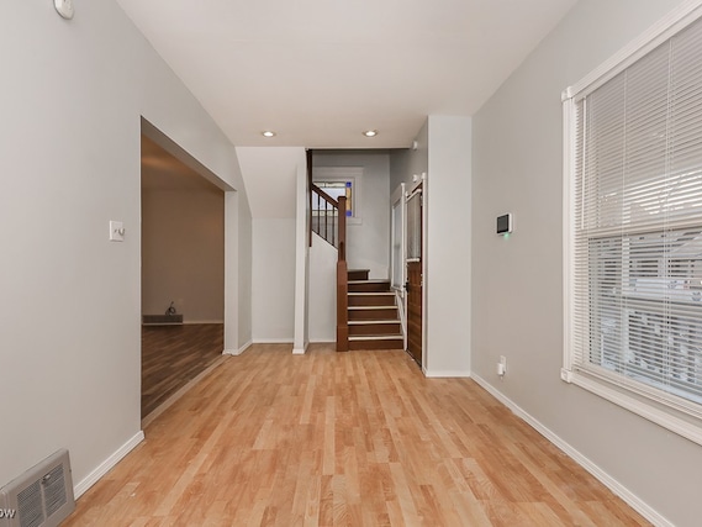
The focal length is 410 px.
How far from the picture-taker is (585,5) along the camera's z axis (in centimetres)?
231

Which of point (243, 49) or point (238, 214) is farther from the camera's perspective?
point (238, 214)

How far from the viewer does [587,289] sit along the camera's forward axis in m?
2.32

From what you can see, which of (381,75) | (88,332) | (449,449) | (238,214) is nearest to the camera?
(88,332)

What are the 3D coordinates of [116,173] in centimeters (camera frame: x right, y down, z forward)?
(-135, -52, 232)

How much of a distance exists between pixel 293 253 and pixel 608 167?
4.58 metres

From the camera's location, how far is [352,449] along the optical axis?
249cm

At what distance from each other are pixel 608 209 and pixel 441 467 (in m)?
1.64

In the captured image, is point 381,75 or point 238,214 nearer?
point 381,75

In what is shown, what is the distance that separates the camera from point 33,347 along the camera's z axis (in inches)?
65.5

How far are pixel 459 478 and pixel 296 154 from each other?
13.8 feet

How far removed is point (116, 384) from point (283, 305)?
3822 mm

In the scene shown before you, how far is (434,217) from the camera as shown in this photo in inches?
166

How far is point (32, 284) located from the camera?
65.3 inches

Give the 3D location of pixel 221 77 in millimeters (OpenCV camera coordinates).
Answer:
(-1033, -1481, 3230)

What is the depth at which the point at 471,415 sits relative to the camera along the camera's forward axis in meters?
3.12

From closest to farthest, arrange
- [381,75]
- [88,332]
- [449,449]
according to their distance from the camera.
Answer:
[88,332] < [449,449] < [381,75]

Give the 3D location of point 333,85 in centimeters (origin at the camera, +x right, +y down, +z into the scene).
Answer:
(-15, -147, 339)

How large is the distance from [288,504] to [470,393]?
7.30 ft

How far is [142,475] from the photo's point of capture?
2164 mm

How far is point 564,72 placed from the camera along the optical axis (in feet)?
8.32

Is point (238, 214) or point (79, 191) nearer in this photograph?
point (79, 191)

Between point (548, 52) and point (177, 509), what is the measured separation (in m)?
3.38
